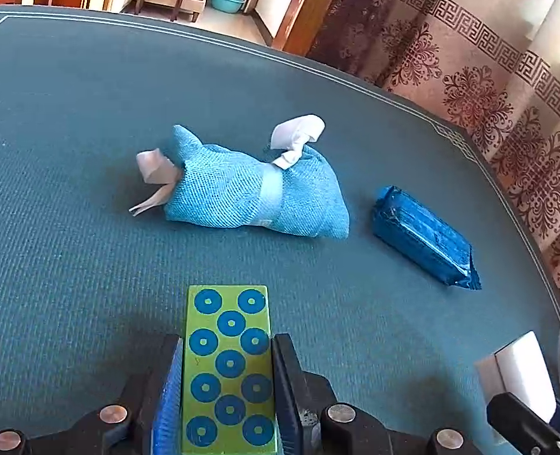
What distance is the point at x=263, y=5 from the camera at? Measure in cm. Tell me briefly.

Looking through the camera, the point at x=263, y=5 is about 338.4 cm away.

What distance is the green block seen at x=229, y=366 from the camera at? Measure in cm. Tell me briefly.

Looking through the camera, the green block seen at x=229, y=366 is about 10.8 cm away.

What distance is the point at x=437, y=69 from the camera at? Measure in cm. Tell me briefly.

Looking through the camera, the point at x=437, y=69 is about 60.1 cm away.

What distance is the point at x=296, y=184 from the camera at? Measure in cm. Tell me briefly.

Looking through the camera, the point at x=296, y=184 is about 18.7 cm away.

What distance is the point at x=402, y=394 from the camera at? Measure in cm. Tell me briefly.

Looking through the camera, the point at x=402, y=394 is about 17.2 cm away.

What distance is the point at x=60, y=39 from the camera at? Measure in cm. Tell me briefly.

Looking through the camera, the point at x=60, y=39 is about 25.2 cm away.

